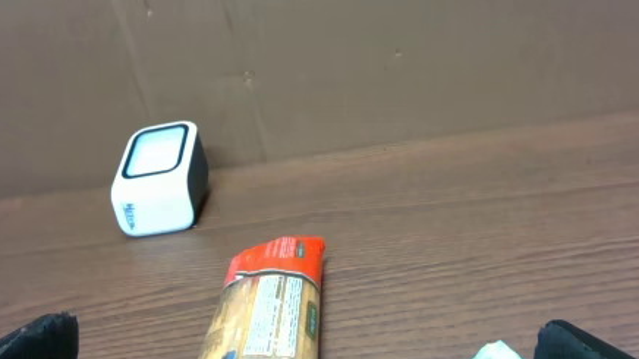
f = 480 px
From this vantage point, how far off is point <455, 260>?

39 cm.

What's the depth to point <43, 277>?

50 cm.

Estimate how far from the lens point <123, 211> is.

52 cm.

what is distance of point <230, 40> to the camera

59 cm.

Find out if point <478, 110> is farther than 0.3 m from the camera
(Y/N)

Y.

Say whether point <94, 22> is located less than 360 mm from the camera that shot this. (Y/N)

N.

